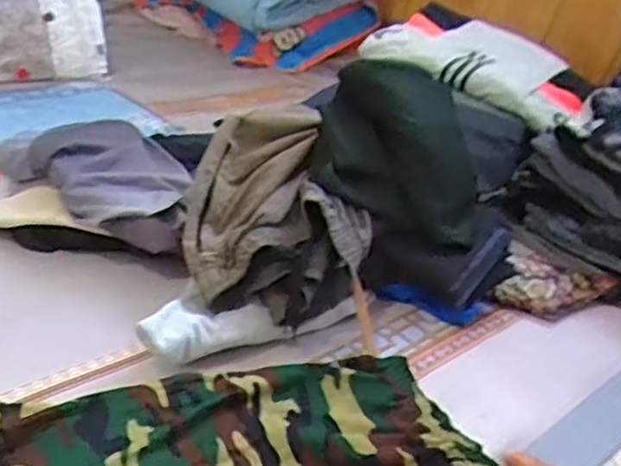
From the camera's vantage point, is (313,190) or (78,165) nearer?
(313,190)

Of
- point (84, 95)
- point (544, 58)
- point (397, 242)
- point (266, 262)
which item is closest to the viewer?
point (266, 262)

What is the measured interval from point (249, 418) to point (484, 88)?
0.729 m

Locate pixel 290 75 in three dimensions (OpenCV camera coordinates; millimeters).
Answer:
(-44, -347, 1537)

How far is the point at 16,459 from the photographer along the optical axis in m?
0.503

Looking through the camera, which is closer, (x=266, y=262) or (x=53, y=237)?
(x=266, y=262)

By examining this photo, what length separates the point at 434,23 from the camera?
1.264 m

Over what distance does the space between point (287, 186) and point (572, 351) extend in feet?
1.194

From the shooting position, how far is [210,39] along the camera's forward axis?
1.697m

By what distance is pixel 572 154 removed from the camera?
3.067 feet

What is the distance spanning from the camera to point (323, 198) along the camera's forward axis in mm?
705

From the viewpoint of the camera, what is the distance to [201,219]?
72.4 cm

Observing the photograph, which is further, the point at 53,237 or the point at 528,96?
the point at 528,96

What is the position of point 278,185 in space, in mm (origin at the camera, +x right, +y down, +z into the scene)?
(-34, -50, 736)

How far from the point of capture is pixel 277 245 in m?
0.663

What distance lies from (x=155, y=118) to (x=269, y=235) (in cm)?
56.6

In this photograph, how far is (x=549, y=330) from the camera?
0.771 metres

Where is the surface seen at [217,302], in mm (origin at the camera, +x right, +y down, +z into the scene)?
(-88, 66, 663)

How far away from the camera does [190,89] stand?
1.369 m

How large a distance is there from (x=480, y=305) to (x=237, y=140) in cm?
32.7

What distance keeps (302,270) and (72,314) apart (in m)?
0.259

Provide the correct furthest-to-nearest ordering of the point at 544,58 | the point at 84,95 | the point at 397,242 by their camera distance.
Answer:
the point at 84,95 > the point at 544,58 > the point at 397,242

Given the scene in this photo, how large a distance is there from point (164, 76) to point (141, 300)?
2.649 feet
